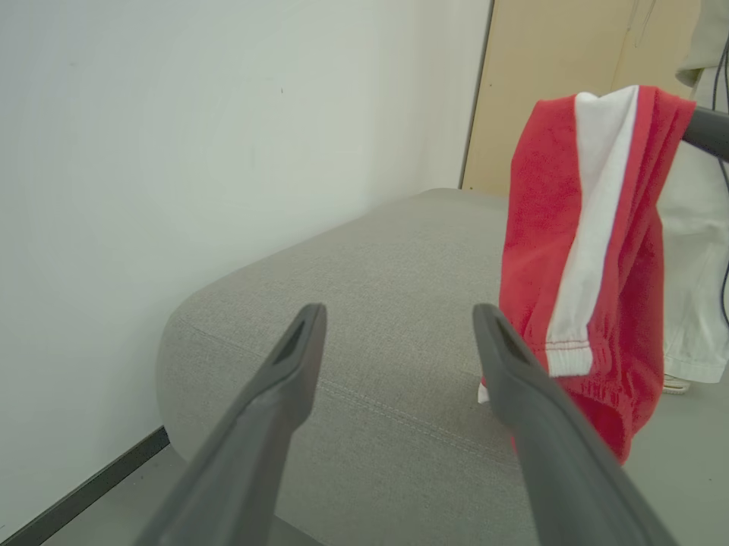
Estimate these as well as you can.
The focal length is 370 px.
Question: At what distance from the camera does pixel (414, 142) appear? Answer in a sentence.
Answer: It's roughly 120.6 centimetres from the lens.

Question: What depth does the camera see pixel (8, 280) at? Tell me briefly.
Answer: About 41.8 centimetres from the camera.

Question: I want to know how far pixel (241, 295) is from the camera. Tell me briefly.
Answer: Roughly 49.3 centimetres from the viewpoint.

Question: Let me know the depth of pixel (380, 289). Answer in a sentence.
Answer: It's 49.5 centimetres away.

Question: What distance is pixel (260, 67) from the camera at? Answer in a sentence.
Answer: I'd say 59.9 centimetres.

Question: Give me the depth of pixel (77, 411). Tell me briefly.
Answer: 53.2 centimetres.

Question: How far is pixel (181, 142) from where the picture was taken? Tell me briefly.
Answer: Estimated at 53.5 centimetres.

